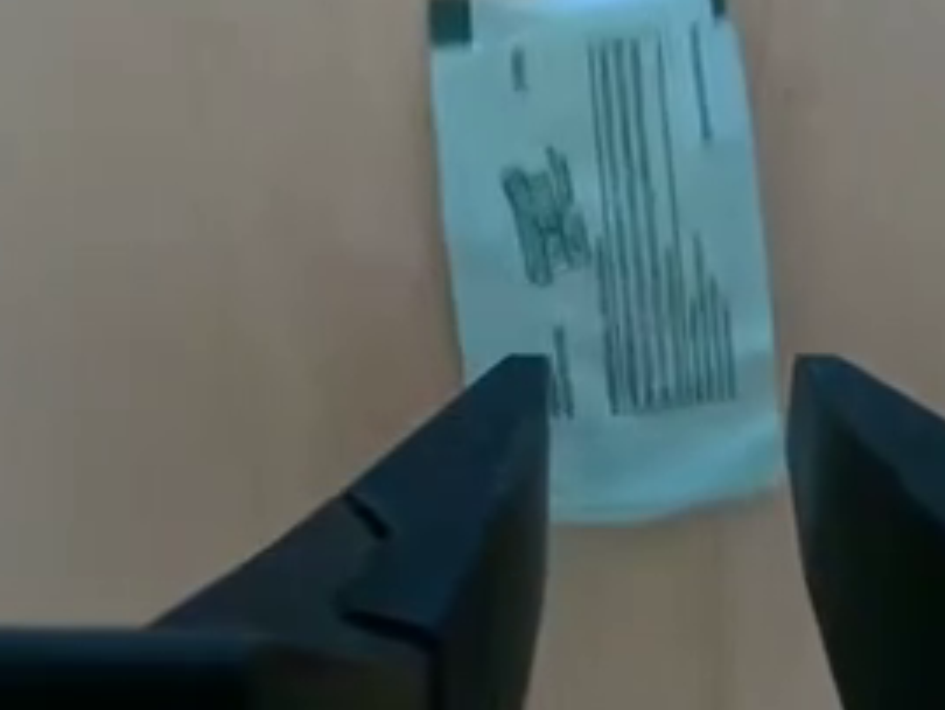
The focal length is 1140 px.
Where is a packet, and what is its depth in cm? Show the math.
Position in the image: (607, 236)
Edge pixels: (449, 267), (765, 227)
Span in the image = sqrt((765 - 449)^2 + (267 - 227)^2) = 319 px
Real span ≈ 3.6 cm
Distance from the camera = focal length * real span / span in the image = 1140 * 3.6 / 319 = 12.9 cm
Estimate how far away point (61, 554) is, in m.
0.13
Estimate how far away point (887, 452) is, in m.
0.08
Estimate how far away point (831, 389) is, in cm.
9.5
